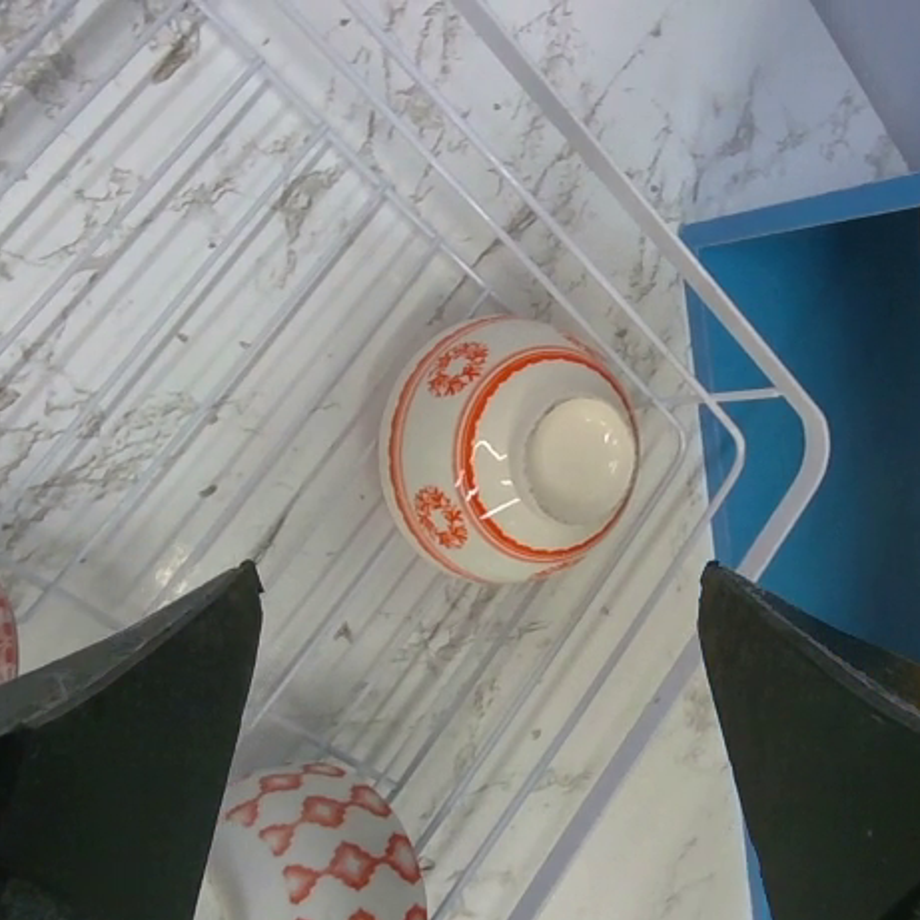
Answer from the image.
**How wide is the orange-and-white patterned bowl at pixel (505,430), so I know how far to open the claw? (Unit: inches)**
3.8 in.

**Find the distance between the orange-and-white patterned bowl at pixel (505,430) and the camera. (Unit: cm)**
27.8 cm.

